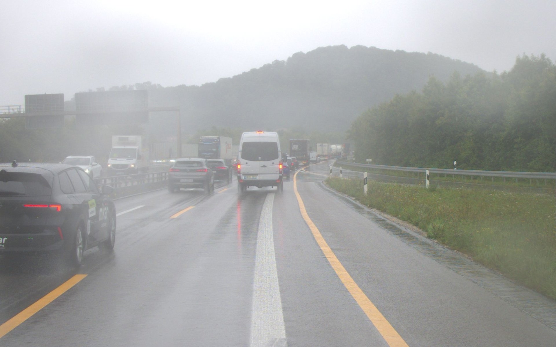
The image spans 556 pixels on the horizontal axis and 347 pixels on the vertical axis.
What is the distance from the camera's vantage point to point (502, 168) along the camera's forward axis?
224ft

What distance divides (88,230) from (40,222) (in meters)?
0.59

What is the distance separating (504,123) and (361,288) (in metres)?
58.2

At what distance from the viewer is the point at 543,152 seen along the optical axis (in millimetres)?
61886

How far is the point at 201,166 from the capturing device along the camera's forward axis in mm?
42246

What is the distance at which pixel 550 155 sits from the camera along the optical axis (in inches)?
2342

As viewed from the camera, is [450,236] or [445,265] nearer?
[445,265]

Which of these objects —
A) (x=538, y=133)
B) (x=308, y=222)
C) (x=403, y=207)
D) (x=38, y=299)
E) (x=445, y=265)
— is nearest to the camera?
(x=38, y=299)

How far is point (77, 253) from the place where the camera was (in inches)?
499

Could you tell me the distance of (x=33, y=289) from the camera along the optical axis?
12072 millimetres

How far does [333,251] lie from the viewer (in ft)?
53.3

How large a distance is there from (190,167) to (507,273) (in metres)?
29.2

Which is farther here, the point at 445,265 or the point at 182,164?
the point at 182,164

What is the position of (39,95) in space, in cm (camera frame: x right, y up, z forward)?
(-292, 91, 1227)

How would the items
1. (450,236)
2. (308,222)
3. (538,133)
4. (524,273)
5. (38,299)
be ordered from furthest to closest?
(538,133) → (308,222) → (450,236) → (524,273) → (38,299)

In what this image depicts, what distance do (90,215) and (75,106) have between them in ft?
6.05

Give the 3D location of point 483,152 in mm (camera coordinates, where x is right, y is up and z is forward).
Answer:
(15361, 1267, 73551)

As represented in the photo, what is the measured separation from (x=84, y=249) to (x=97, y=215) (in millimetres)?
1373

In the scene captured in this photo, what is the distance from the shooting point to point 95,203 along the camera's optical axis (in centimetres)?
1237

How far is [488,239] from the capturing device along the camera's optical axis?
56.3ft

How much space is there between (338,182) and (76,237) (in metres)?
43.7

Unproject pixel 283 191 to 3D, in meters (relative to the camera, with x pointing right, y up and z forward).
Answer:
(0.33, -0.92, 41.75)
